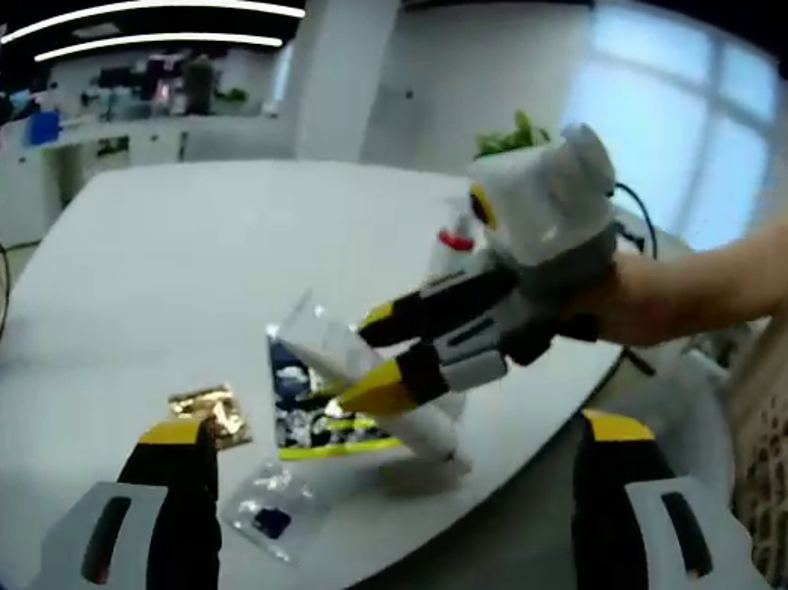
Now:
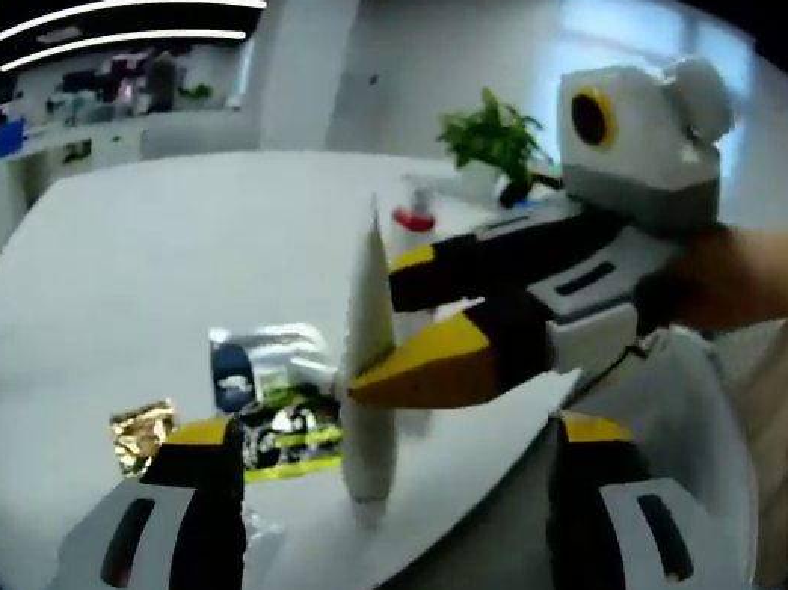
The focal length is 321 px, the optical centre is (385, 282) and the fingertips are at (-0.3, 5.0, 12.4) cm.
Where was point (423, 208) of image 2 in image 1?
[465, 231]
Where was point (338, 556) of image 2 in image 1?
[375, 526]
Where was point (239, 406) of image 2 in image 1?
[294, 393]
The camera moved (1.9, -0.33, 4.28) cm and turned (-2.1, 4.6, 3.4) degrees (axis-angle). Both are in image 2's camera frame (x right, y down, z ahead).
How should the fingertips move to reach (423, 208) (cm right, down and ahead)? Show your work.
Same point in image 1: (465, 231)
Lens distortion: too large to triangulate
Estimated depth ≈ 30.1 cm
Right of the camera ≈ 3.6 cm
Down from the camera ≈ -7.1 cm
Offset = (right, down, depth) - fingertips = (3.6, -7.1, 30.1) - (-0.3, 5.0, 12.4) = (3.9, -12.1, 17.7) cm
Between the fingers? no
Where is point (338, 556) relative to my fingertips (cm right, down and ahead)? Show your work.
Same point in image 1: (375, 526)
Lens distortion: too large to triangulate
Estimated depth ≈ 14.7 cm
Right of the camera ≈ -3.0 cm
Down from the camera ≈ 17.4 cm
Offset = (right, down, depth) - fingertips = (-3.0, 17.4, 14.7) - (-0.3, 5.0, 12.4) = (-2.7, 12.4, 2.3) cm
Between the fingers? no
